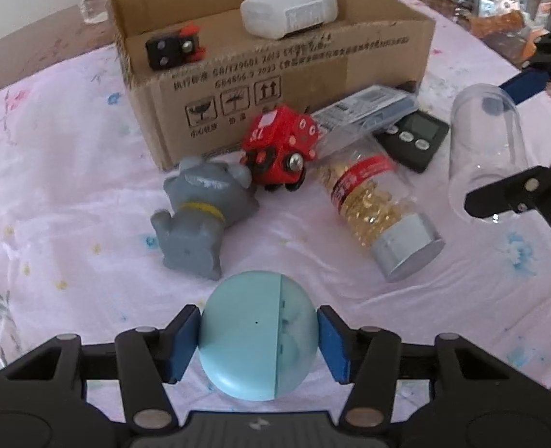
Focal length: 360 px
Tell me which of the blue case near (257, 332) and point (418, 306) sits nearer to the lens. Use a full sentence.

Measured from the camera, the closer of the blue case near (257, 332) and point (418, 306) is the blue case near (257, 332).

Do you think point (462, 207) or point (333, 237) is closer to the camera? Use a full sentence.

Between point (462, 207) and point (333, 237), the one more in the foreground is point (462, 207).

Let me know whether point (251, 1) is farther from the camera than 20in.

no

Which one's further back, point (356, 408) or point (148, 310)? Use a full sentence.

When point (356, 408) and point (148, 310) are compared by camera distance, the farther is point (148, 310).

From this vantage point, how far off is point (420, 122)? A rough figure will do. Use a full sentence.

By my estimate, point (420, 122) is 11in from the camera.

